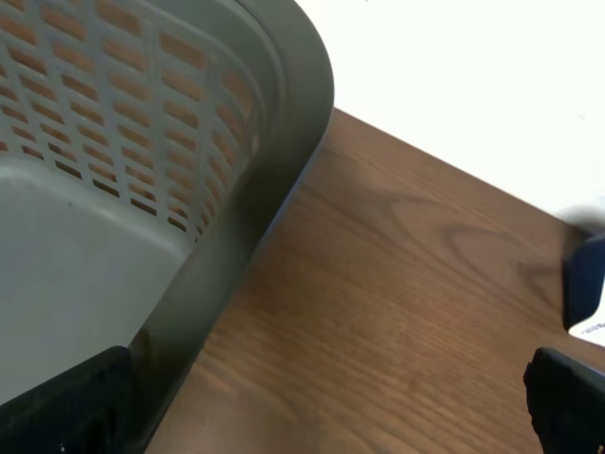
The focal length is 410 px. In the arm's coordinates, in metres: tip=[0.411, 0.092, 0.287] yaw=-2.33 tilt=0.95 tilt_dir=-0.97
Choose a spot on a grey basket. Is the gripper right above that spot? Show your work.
Grey basket: pixel (125, 114)
Spot straight below the gripper: (226, 414)
Offset right in the picture: about -0.094 m
Offset up in the picture: about 0.164 m
Picture right, in the arm's axes = (cos(yaw), sin(yaw)) = (cos(-2.33), sin(-2.33)) = (-0.688, -0.725)
Picture up, in the arm's axes = (-sin(yaw), cos(yaw)) = (0.725, -0.688)
Move = offset right * picture right + offset up * picture up = -0.094 * (-0.688, -0.725) + 0.164 * (0.725, -0.688) = (0.184, -0.045) m
New position = tip + move = (0.411, 0.092) + (0.184, -0.045) = (0.595, 0.047) m
Length of the move = sqrt(0.184^2 + (-0.045)^2) = 0.189 m
Lined up (within 0.02 m)? 0.189 >= 0.02, so no
